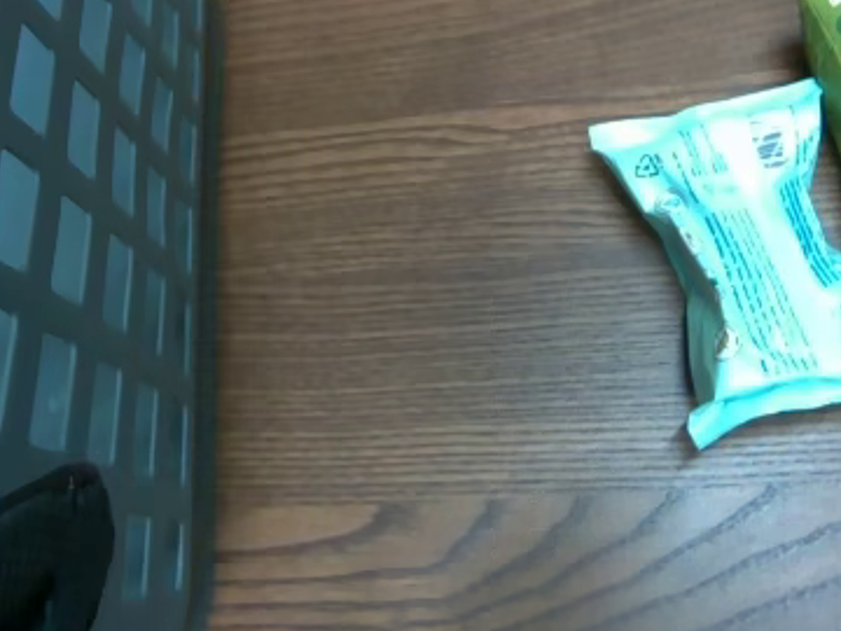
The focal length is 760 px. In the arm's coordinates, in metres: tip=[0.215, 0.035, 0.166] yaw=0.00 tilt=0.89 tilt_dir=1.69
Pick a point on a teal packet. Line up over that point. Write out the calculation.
Teal packet: at (804, 342)
Spot straight below the gripper: (565, 555)
Gap right in the picture: about 0.079 m
Gap up in the picture: about 0.061 m
Picture right, in the arm's axes = (cos(yaw), sin(yaw)) = (cos(0.00), sin(0.00)) = (1.000, 0.000)
Picture up, in the arm's axes = (-sin(yaw), cos(yaw)) = (0.000, 1.000)
Move = gap right * picture right + gap up * picture up = 0.079 * (1.000, 0.000) + 0.061 * (0.000, 1.000) = (0.079, 0.061) m
New position = tip + move = (0.215, 0.035) + (0.079, 0.061) = (0.294, 0.096) m
Distance to move = sqrt(0.079^2 + 0.061^2) = 0.100 m
Lined up already (within 0.02 m)? 0.100 >= 0.02, so no
